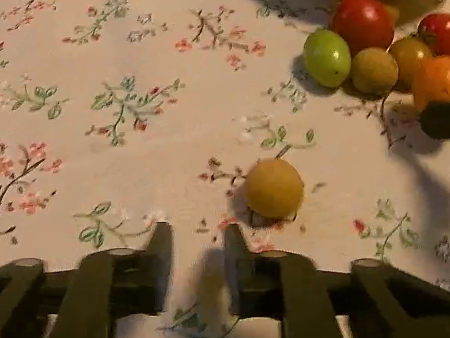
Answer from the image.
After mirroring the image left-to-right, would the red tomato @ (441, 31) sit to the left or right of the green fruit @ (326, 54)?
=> left
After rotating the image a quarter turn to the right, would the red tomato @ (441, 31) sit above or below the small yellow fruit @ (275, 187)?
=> below
